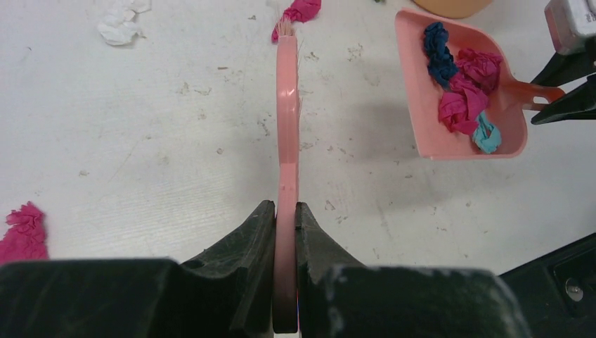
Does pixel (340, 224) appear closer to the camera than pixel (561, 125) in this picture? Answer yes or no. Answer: Yes.
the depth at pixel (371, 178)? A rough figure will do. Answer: 388 mm.
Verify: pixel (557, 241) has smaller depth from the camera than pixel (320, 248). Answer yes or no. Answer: No.
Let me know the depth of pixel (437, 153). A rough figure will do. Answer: 272 mm.
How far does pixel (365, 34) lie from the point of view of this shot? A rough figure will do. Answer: 455 mm.
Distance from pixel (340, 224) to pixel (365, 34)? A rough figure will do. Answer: 290 mm.
